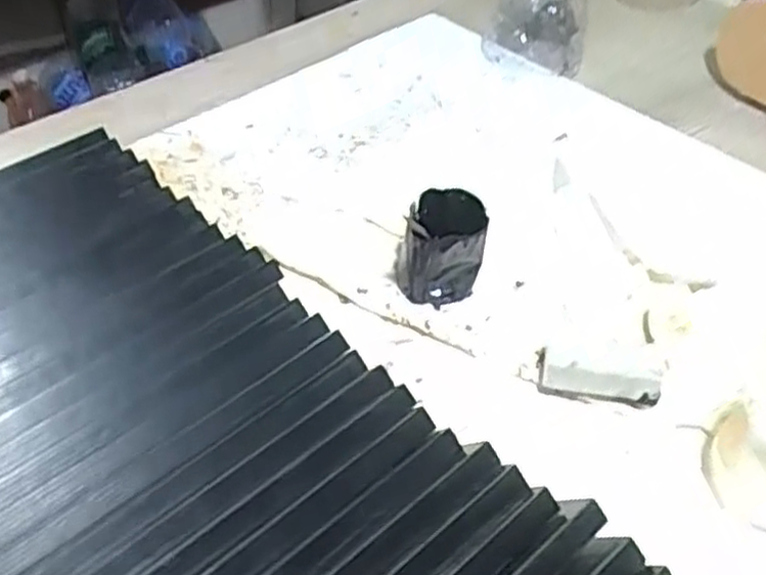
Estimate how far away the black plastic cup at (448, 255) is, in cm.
52.2
